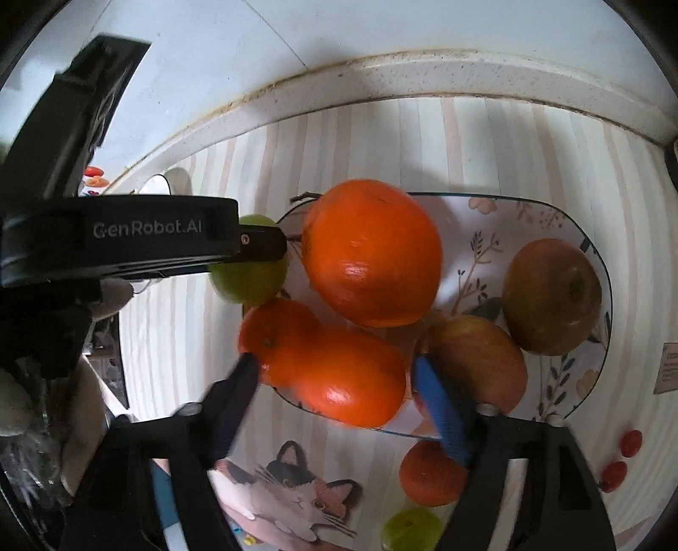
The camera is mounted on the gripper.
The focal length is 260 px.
depth at the floral plate @ [526, 221] (inches) = 5
the spot at [391, 69] / the floral plate @ [526, 221] distance (inches) = 6
the brown apple @ [551, 296] depth value (inches) = 4
spatial distance the brown apple @ [551, 296] to the green apple @ [250, 276] (inches) = 6
closer to camera (the green apple @ [250, 276] vs the reddish apple @ [479, 360]) = reddish apple
Euclidean distance the spot at [193, 339] to the reddish apple @ [479, 360] (inches) = 11
depth to the spot at [468, 382] (inches) = 4
